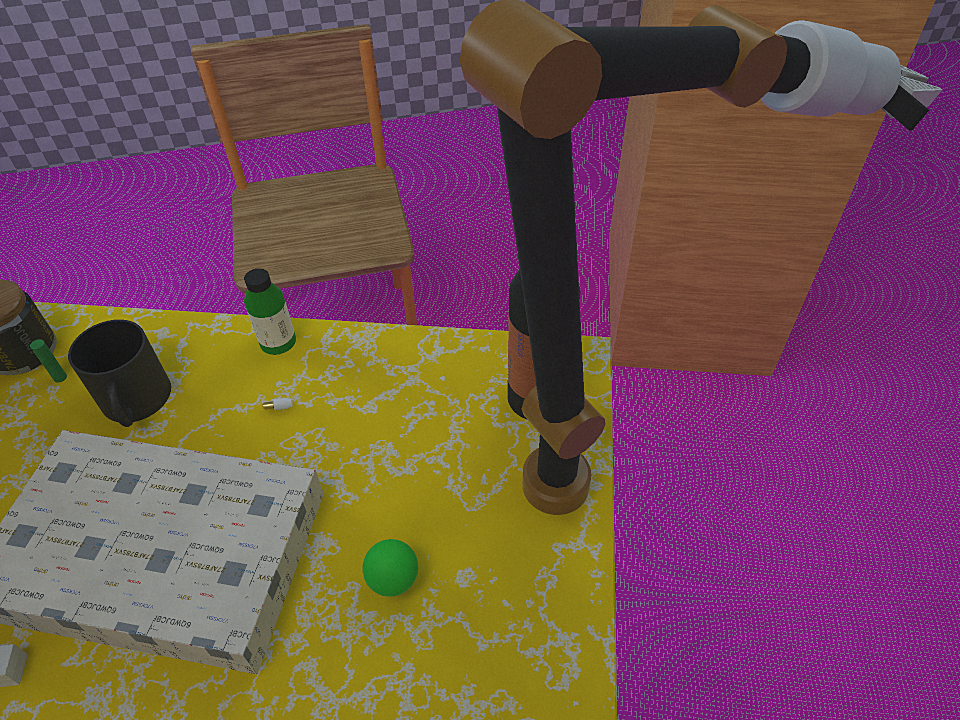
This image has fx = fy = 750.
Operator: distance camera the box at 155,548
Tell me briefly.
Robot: The depth of the box at 155,548 is 76.1 centimeters.
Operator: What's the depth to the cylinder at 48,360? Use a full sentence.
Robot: The range from the camera to the cylinder at 48,360 is 94.3 centimeters.
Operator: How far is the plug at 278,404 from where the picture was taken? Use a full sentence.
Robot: The range from the camera to the plug at 278,404 is 92.8 centimeters.
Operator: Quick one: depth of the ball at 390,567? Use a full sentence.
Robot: The picture puts the ball at 390,567 at a depth of 74.2 centimeters.
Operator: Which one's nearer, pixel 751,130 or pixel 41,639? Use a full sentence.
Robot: Of pixel 751,130 and pixel 41,639, the lower depth value goes to pixel 41,639.
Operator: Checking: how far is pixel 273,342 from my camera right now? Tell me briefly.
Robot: The camera sees pixel 273,342 at a depth of 97.9 centimeters.
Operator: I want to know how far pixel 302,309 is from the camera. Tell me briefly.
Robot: The camera sees pixel 302,309 at a depth of 237.8 centimeters.
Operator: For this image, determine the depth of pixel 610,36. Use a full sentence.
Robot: Relative to the camera, pixel 610,36 sits at a depth of 46.6 centimeters.
